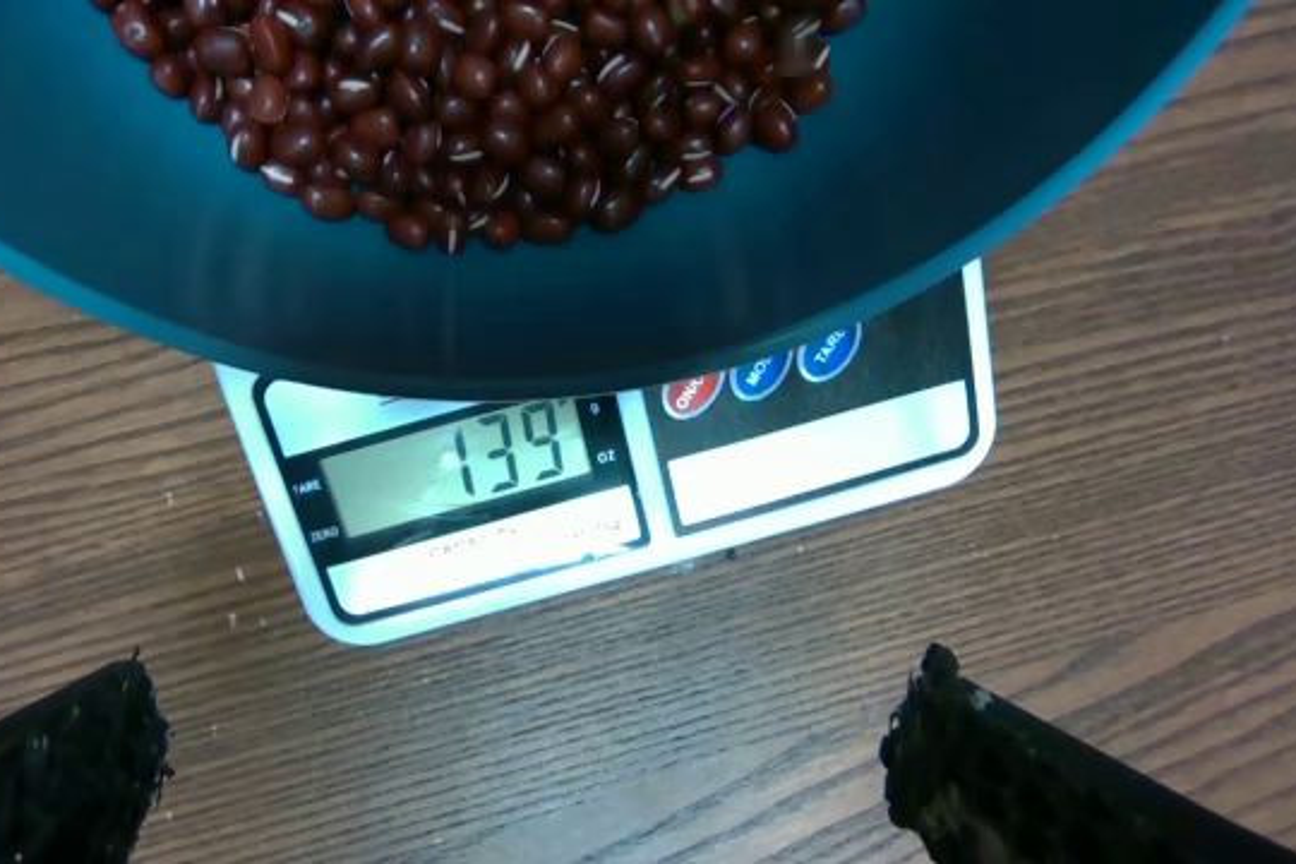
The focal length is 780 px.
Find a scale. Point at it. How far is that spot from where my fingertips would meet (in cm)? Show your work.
Where the fingertips would meet: pixel (537, 711), depth ≈ 9.5 cm
Scale: pixel (459, 507), depth ≈ 16.1 cm
Ahead = object depth - fingertip depth = 16.1 - 9.5 = 6.6 cm
Right of the fingertips ≈ -1.7 cm
Down from the fingertips ≈ -1.9 cm
Distance = √(ahead² + right² + down²) = √(6.6² + (-1.7)² + (-1.9)²) = 7.1 cm
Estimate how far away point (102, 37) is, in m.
0.113
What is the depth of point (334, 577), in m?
0.162
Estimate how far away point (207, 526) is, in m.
0.175
